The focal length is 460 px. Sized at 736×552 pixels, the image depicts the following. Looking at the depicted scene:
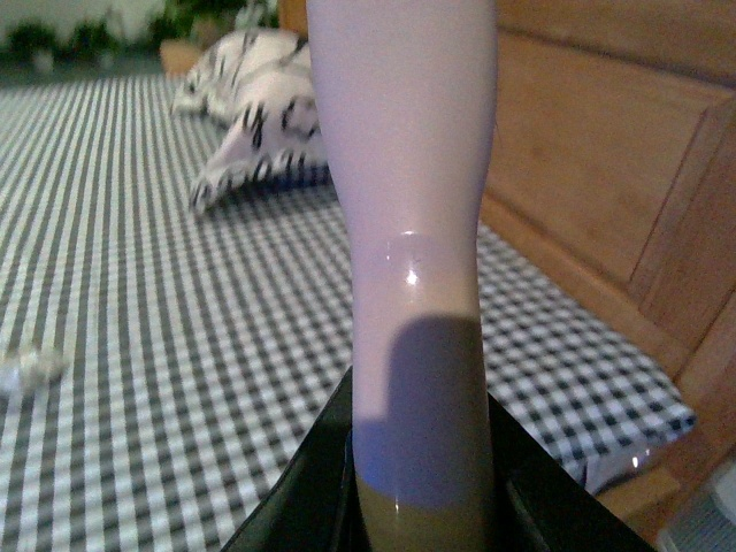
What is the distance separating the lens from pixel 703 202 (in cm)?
39.2

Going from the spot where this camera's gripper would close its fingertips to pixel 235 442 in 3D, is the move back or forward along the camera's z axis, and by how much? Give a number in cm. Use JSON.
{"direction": "forward", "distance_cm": 27.7}

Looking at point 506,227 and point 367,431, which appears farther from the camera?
point 506,227

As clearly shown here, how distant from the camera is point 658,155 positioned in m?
0.419

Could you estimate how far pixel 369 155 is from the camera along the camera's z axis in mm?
84

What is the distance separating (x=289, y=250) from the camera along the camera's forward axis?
0.608 m

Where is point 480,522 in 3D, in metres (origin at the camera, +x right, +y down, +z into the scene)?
(0.017, 0.036, 0.069)

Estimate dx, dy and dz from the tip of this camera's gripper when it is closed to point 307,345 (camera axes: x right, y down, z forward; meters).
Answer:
(-0.070, 0.043, 0.366)

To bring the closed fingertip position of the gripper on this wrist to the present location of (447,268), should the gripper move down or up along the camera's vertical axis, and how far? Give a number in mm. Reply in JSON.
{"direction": "up", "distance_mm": 25}

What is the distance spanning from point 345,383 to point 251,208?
2.107 feet

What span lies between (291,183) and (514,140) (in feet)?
1.176

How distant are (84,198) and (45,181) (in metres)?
0.116

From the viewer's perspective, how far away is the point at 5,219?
26.05 inches

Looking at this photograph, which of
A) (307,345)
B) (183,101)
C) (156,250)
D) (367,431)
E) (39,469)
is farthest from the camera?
(183,101)

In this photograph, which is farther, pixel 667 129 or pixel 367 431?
pixel 667 129

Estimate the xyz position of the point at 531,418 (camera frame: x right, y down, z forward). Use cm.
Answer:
(14.3, 11.9, 39.8)

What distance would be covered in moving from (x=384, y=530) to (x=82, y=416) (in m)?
0.419

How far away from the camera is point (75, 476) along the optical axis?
1.145ft

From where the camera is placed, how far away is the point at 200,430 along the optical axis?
38.4cm

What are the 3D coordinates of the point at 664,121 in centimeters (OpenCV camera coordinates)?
(26.6, -14.4, 40.7)

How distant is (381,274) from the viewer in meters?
0.078

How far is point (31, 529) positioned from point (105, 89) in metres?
1.192

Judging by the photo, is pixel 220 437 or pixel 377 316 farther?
pixel 220 437

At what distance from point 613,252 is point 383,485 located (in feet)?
1.621

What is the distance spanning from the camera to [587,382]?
43.0cm

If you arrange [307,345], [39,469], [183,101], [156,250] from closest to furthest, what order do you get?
[39,469] < [307,345] < [156,250] < [183,101]

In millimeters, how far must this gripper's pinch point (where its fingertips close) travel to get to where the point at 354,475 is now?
31
